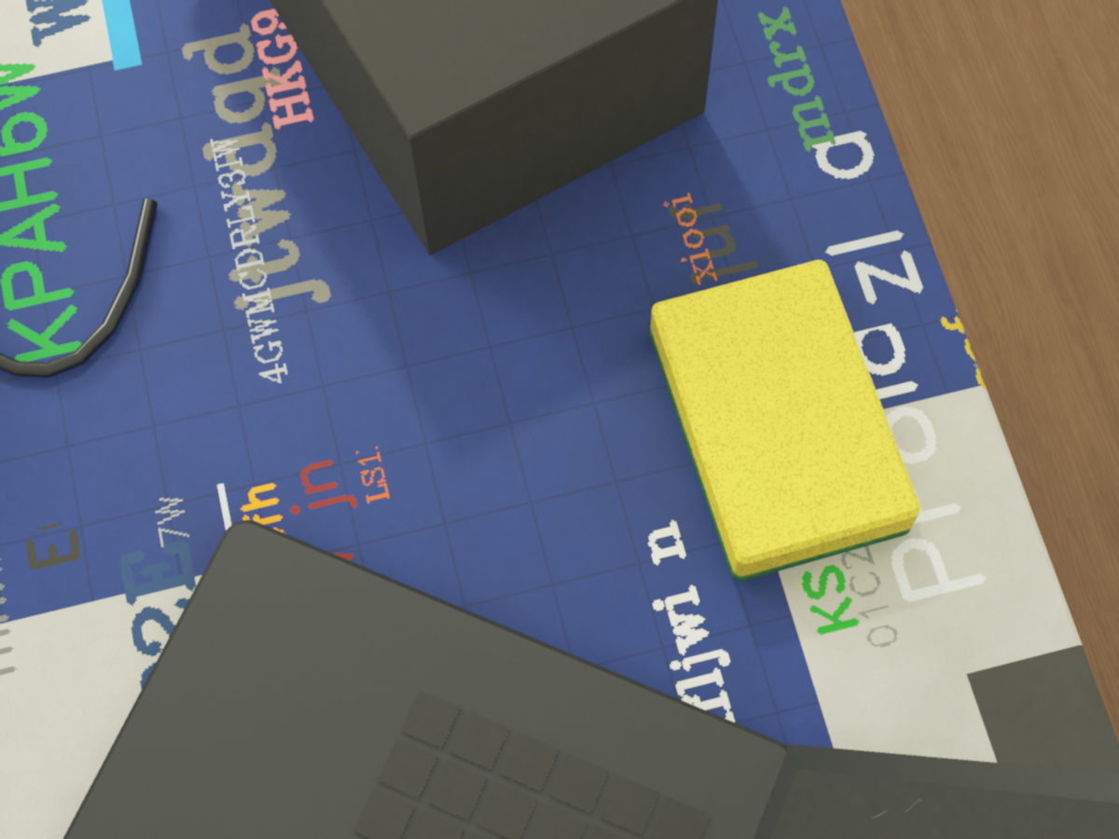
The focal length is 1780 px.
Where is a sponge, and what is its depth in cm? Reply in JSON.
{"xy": [781, 420], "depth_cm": 65.5}
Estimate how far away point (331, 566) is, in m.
0.649
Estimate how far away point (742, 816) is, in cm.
61.4
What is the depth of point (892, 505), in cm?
64.2
